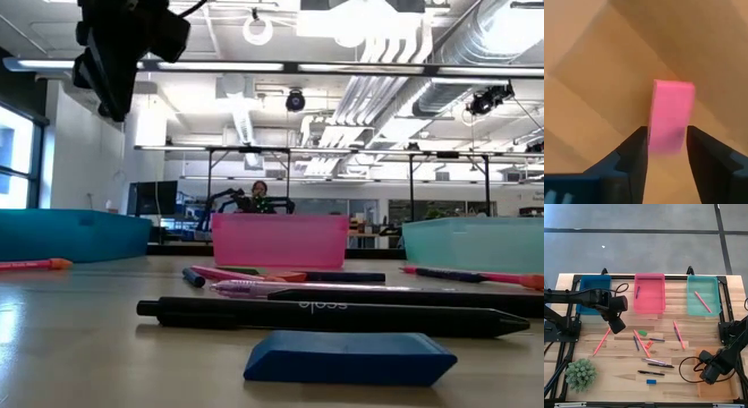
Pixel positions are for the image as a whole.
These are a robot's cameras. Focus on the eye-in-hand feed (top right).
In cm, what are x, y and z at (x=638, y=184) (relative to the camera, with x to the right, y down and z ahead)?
(-0.3, 3.3, 7.5)

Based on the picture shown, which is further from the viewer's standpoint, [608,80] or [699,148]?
[608,80]

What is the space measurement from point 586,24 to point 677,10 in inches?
1.88

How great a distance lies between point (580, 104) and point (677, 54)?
2.60 inches

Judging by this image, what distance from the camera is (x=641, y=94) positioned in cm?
11.5

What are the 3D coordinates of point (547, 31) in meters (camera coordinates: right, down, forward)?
(-0.052, -0.038, 0.101)

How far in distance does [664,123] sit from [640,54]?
4.0cm

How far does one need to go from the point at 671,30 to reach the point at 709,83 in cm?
3.8

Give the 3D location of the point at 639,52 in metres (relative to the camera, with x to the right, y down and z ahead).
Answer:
(-0.003, -0.027, 0.104)

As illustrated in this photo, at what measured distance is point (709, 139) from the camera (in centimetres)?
8.6

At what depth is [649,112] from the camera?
0.12 m

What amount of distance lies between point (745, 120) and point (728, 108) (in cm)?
1.5

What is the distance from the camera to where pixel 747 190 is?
5.1 cm

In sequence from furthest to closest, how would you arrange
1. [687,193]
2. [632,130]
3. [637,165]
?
1. [687,193]
2. [632,130]
3. [637,165]

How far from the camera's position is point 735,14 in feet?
0.31

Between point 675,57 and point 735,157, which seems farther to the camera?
point 675,57

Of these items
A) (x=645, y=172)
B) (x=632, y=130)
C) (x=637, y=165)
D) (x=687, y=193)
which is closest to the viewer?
(x=637, y=165)

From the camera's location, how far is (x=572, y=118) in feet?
0.41

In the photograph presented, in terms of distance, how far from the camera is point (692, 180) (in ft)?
0.47

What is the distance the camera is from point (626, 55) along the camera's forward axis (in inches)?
4.13

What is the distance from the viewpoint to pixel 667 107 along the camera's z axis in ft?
0.34

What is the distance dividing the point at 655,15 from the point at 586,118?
75 millimetres

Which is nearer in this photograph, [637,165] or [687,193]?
[637,165]
